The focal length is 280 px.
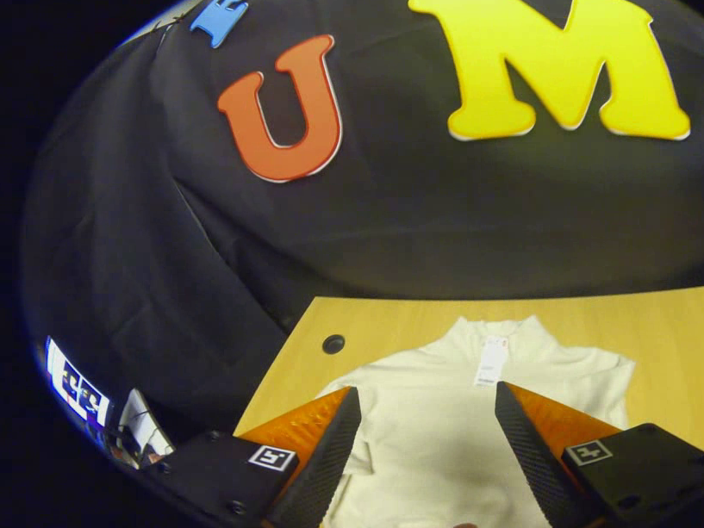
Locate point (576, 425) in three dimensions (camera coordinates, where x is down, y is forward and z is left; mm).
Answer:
(78, 66, -84)

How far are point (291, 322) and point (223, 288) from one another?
279 mm

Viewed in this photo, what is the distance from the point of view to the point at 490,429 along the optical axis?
286 millimetres

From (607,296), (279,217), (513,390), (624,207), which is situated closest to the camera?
(513,390)

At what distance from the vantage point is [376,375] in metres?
0.454

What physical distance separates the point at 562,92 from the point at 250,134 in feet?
1.793

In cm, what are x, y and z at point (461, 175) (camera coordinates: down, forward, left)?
(-15.3, 36.9, -15.6)

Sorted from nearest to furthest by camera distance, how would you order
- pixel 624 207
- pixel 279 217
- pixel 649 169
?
1. pixel 649 169
2. pixel 624 207
3. pixel 279 217

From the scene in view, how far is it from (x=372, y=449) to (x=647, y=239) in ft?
2.002

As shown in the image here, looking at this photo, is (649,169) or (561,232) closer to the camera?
(649,169)

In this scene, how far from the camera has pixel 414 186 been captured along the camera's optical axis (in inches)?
16.38

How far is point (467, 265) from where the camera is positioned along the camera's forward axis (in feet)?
1.578

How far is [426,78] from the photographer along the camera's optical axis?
29.4 centimetres

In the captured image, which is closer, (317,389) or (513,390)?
(513,390)

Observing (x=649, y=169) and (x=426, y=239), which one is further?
(x=426, y=239)

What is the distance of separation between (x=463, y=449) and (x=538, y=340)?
0.796 feet

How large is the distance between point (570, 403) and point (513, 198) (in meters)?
0.367

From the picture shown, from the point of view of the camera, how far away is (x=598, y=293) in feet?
1.245

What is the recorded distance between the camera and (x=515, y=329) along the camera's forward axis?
1.349 feet

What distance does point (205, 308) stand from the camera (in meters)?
0.768

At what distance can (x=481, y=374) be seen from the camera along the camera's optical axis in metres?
0.368

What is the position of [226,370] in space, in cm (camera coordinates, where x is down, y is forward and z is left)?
(46.9, 96.9, 54.2)

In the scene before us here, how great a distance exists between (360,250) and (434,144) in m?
0.290
